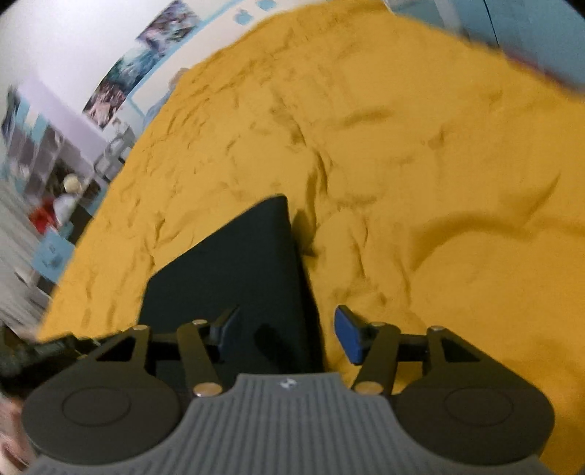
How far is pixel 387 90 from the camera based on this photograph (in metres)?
0.31

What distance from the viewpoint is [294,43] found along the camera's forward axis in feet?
2.89

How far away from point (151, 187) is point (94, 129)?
1773mm

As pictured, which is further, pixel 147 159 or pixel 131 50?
pixel 131 50

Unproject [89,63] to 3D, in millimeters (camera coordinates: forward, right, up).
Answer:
(1305, -1514, 1368)

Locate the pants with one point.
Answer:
(234, 270)

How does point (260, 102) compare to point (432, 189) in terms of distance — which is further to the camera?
point (260, 102)

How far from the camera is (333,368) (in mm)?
142

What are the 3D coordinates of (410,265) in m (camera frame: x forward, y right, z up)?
(0.155, 0.073, -0.013)

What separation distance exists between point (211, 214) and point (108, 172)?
189.2 centimetres

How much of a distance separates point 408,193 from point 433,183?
0.070ft

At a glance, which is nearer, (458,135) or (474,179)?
(474,179)

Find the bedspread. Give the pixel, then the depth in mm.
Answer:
(439,183), 172 mm

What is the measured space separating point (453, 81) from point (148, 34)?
1956 millimetres

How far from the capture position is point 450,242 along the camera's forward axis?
0.15 meters

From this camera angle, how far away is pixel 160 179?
764mm

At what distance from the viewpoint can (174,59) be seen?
4.616 feet

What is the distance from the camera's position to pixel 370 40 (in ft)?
1.66

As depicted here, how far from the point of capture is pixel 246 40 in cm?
106.1
